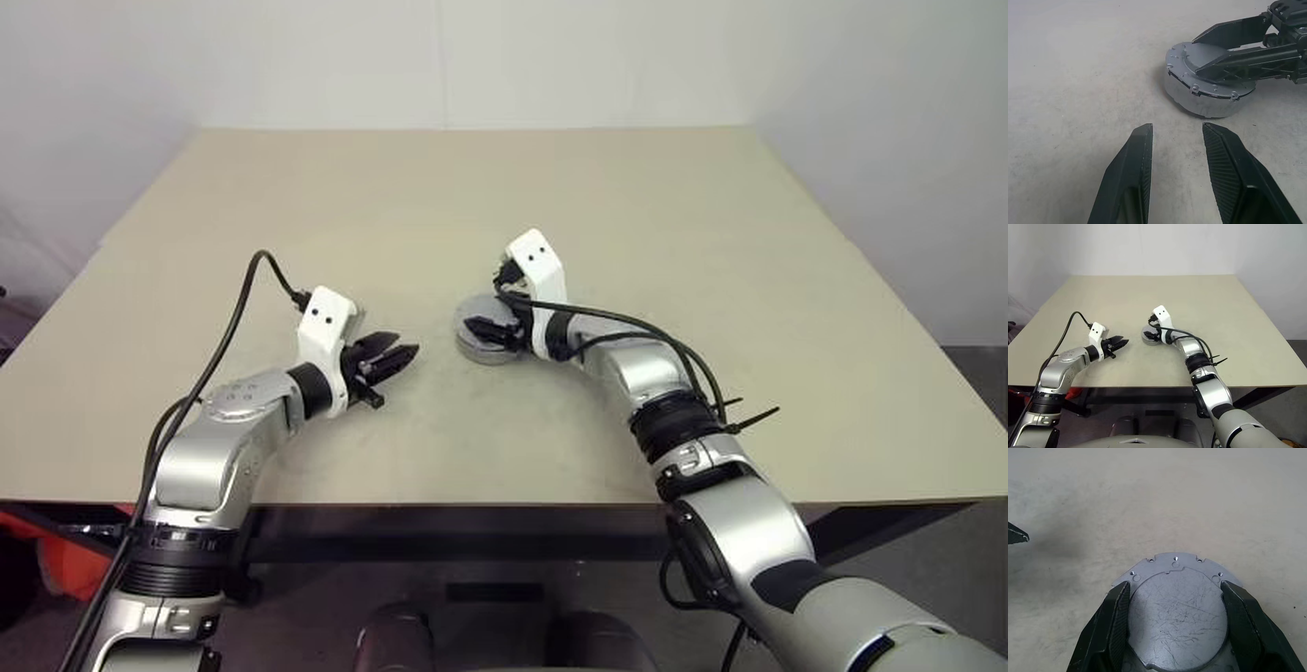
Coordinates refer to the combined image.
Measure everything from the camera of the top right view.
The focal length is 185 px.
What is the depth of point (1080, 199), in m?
0.113
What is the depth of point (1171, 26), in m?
0.279
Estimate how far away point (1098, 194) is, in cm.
6.0
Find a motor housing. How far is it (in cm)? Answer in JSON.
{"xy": [1206, 93], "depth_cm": 14.2}
